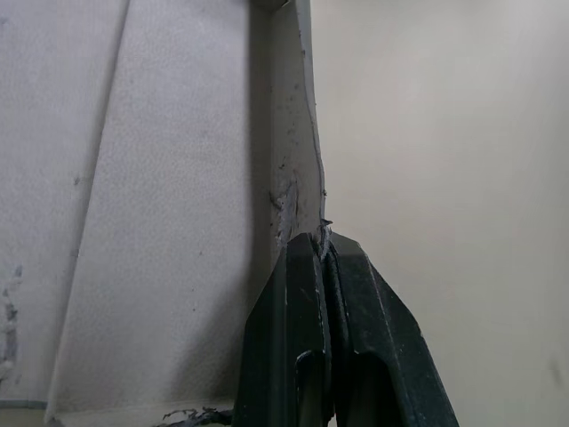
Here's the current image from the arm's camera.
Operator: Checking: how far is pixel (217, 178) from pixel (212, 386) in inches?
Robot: 2.3 inches
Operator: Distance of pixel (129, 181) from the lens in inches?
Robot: 3.7 inches
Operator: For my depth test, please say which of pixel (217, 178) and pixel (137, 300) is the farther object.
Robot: pixel (217, 178)
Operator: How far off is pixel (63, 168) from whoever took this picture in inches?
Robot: 3.5 inches
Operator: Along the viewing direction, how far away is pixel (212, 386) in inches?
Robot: 3.4 inches
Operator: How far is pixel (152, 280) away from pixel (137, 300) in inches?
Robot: 0.2 inches
